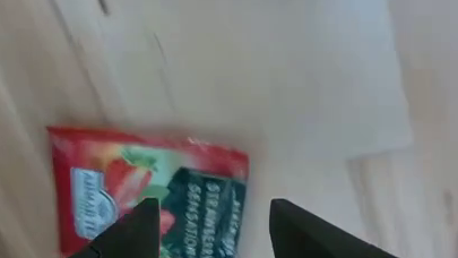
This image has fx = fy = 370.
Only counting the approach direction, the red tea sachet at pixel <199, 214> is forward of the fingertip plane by 2 cm.
